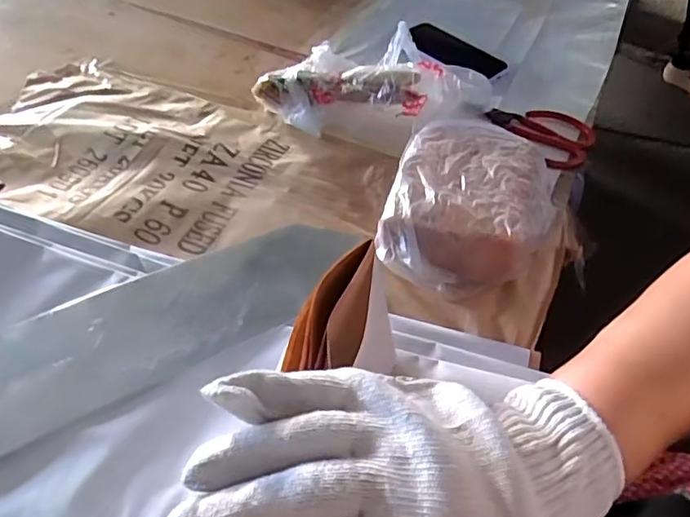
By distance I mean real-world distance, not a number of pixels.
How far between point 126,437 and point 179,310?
101 mm

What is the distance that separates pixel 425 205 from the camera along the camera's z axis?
45.6 cm

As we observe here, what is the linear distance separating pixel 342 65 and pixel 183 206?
23.9cm

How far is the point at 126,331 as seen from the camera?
43.1 centimetres

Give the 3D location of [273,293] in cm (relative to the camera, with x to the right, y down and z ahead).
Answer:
(-5.3, 2.6, 45.3)

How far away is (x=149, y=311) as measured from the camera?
0.444 meters

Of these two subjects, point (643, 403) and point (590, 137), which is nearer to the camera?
point (643, 403)

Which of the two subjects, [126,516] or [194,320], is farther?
[194,320]

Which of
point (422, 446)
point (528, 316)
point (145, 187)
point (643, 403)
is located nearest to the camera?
point (422, 446)

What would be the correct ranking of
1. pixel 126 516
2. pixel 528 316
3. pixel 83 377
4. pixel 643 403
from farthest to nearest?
pixel 528 316
pixel 83 377
pixel 126 516
pixel 643 403

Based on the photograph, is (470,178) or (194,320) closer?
(194,320)

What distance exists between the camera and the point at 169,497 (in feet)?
1.174

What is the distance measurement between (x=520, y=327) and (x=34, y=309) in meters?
0.368

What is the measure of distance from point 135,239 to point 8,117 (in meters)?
0.237

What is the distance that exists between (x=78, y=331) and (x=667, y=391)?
1.264 ft

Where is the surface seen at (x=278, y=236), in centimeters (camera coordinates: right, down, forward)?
(-5.5, -2.1, 49.9)

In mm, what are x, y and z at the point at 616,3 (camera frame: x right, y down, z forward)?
(443, -417, 845)

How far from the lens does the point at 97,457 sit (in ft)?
1.208

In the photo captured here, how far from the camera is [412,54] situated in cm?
65.8

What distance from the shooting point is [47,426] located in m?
0.381

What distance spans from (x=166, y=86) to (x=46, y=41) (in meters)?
0.183

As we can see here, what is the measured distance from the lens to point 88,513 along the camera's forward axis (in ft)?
1.146

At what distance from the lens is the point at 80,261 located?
476mm
